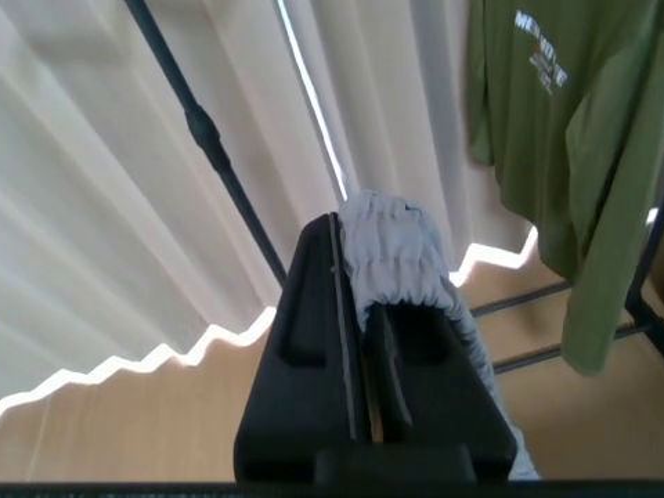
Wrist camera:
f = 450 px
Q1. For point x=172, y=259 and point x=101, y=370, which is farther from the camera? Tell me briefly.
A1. Seen from the camera, of point x=172, y=259 and point x=101, y=370 the further one is point x=101, y=370.

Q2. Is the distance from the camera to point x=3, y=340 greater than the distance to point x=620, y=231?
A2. Yes

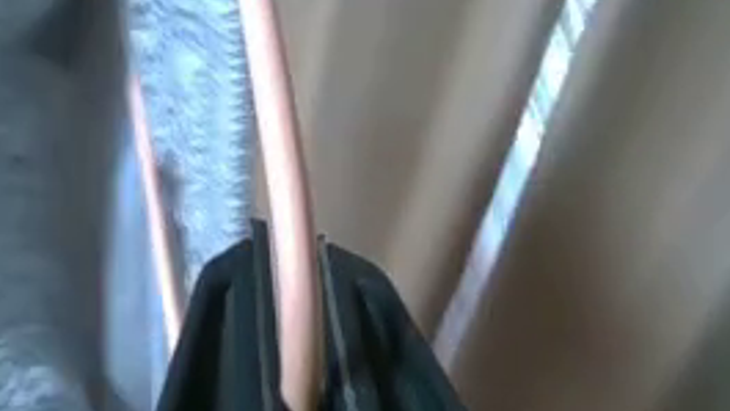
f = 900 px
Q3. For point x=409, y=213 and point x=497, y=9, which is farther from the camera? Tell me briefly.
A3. Seen from the camera, of point x=409, y=213 and point x=497, y=9 the further one is point x=409, y=213.

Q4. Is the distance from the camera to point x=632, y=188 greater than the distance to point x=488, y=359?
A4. No

